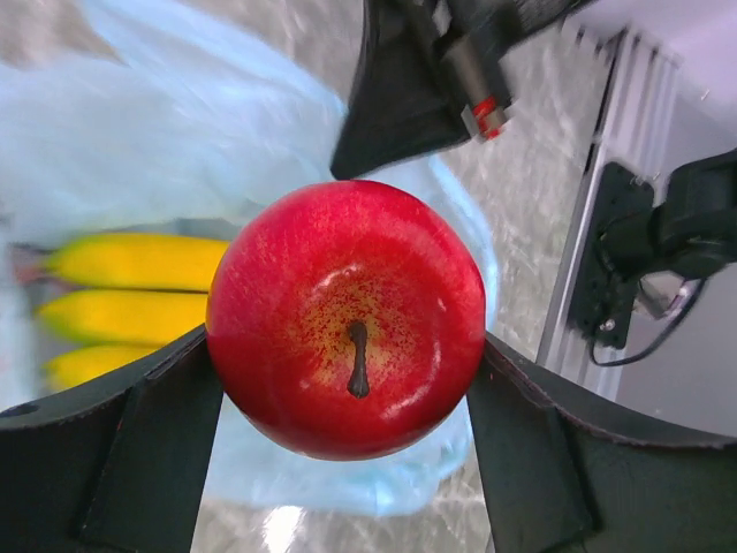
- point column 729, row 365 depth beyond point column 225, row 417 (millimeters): 188
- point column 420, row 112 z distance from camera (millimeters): 223
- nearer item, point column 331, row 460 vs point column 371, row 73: point column 331, row 460
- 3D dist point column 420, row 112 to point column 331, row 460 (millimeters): 172
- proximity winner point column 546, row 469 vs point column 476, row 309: point column 546, row 469
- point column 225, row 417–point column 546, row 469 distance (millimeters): 281
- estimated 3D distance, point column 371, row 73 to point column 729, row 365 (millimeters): 545
